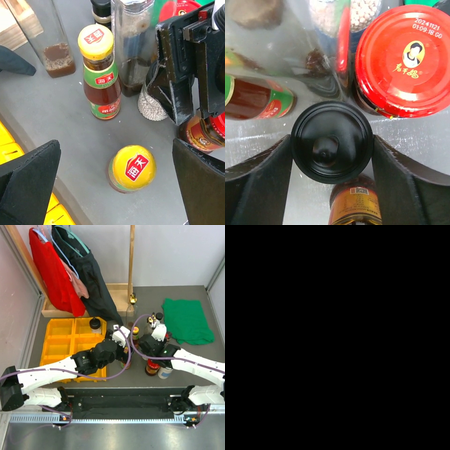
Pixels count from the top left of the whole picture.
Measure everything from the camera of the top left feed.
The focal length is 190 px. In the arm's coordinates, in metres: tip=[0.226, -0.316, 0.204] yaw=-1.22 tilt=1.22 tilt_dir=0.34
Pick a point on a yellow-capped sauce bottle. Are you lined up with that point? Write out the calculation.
Yellow-capped sauce bottle: pixel (132, 167)
Going straight down, the gripper lands at: (115, 168)
Gap right in the picture ≈ 0.013 m
Gap up in the picture ≈ -0.017 m
Picture right, in the arm's axes = (cos(yaw), sin(yaw)) = (cos(-1.22), sin(-1.22)) = (0.344, -0.939)
Picture up, in the arm's axes = (-sin(yaw), cos(yaw)) = (0.939, 0.344)
Move = gap right × picture right + gap up × picture up = 0.013 × (0.344, -0.939) + (-0.017) × (0.939, 0.344) = (-0.011, -0.018) m
Target = tip + move = (0.226, -0.316) + (-0.011, -0.018) = (0.215, -0.334) m
Distance to move = √((-0.011)² + (-0.018)²) = 0.021 m
Lined up (within 0.02 m)? 0.021 ≥ 0.02, so no
